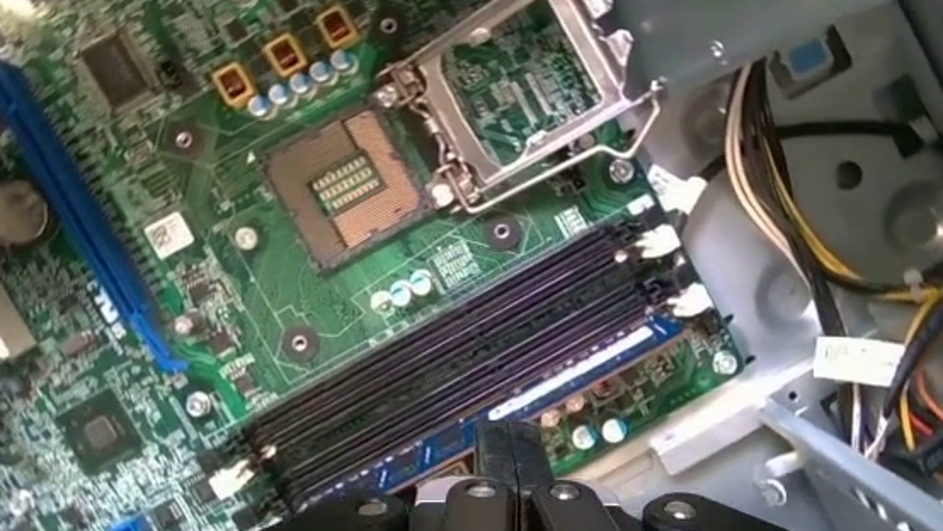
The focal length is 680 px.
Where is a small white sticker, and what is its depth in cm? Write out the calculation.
Position in the image: (865, 363)
Edge pixels: (854, 381), (860, 339)
Size in pixels = √((860 - 854)² + (381 - 339)²) = 42 px
Physical size ≈ 1.3 cm
Distance = focal length · physical size / size in pixels = 680 · 1.3 / 42 = 21.0 cm
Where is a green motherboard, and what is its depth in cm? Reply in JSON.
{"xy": [280, 223], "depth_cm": 21.7}
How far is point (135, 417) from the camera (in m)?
0.22
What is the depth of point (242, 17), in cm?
21.4
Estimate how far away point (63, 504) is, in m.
0.22
